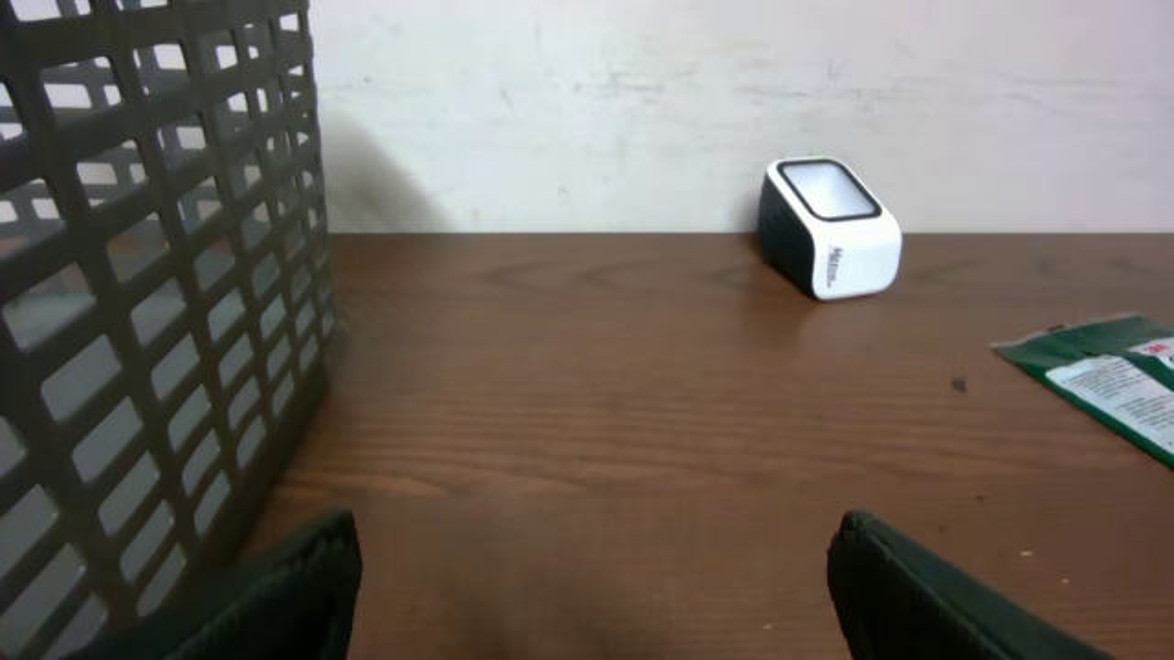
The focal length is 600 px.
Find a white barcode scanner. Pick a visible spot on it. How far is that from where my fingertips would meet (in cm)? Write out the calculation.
Where the fingertips would meet: pixel (585, 541), depth ≈ 9.5 cm
White barcode scanner: pixel (830, 231), depth ≈ 48.5 cm
Ahead = object depth − fingertip depth = 48.5 − 9.5 = 39.0 cm
Right of the fingertips ≈ 19.6 cm
Down from the fingertips ≈ -11.4 cm
Distance = √(ahead² + right² + down²) = √(39.0² + 19.6² + (-11.4)²) = 45.1 cm
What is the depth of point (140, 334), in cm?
18.6
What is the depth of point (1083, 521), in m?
0.31
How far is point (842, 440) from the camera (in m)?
0.36
